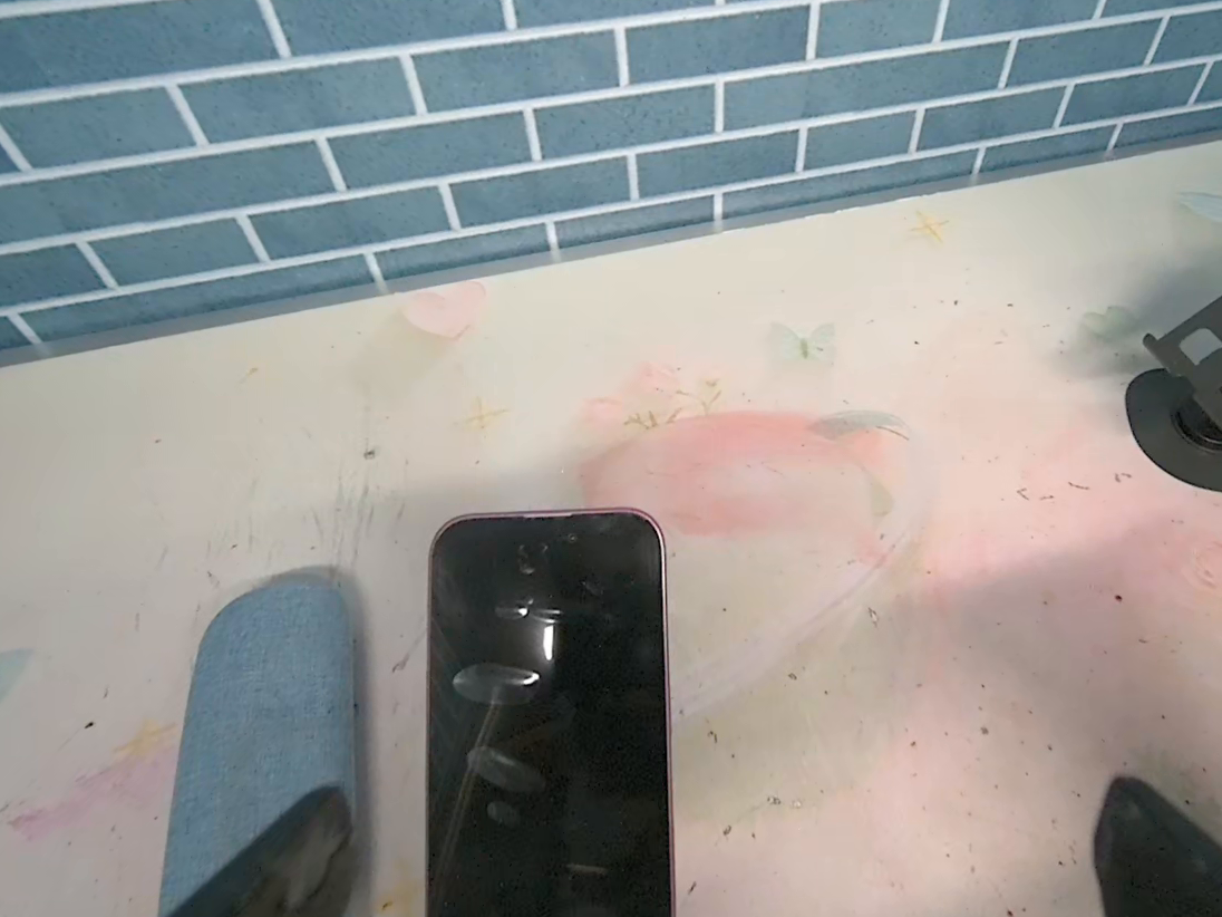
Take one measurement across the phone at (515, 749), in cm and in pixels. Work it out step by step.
Real span ≈ 7.0 cm
Edge pixels: (427, 749), (668, 749)
Apparent span = 668 - 427 = 241 px
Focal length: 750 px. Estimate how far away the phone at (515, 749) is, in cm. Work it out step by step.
Depth = focal length × real span / apparent span = 750 × 7.0 / 241 = 21.8 cm
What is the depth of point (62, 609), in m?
0.357
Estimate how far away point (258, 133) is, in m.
0.439
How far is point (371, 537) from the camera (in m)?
0.380
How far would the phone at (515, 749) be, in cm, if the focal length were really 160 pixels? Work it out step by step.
Depth = focal length × real span / apparent span = 160 × 7.0 / 241 = 4.6 cm
